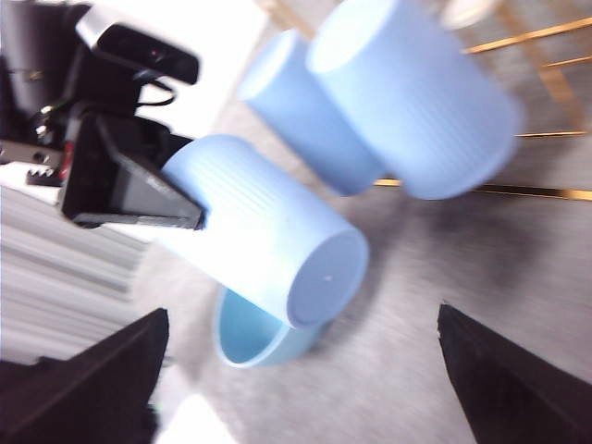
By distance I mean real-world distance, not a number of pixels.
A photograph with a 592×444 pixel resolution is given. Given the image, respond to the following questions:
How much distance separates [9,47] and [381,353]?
29.5 cm

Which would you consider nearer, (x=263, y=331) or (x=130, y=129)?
(x=130, y=129)

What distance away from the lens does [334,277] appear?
23.1 centimetres

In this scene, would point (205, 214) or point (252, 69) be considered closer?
point (205, 214)

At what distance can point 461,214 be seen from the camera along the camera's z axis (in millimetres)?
296

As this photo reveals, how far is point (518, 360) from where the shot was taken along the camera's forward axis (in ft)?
0.290

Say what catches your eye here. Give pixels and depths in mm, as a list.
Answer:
- held cup (268, 231): 210 mm

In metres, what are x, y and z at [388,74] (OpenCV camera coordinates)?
(0.041, -0.071, 0.203)

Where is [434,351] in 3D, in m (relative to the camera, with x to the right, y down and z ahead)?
(0.083, 0.083, 0.267)

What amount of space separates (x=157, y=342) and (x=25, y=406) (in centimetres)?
4.2

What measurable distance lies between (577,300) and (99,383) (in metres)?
0.225

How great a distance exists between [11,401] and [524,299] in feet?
0.790

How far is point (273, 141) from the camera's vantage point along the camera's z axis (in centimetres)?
60.7

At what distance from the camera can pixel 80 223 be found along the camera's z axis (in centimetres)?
23.1

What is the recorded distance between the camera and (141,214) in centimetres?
22.8

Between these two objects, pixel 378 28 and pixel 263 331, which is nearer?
pixel 378 28

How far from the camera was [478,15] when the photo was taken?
0.150m

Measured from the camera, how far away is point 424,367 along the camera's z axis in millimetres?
267
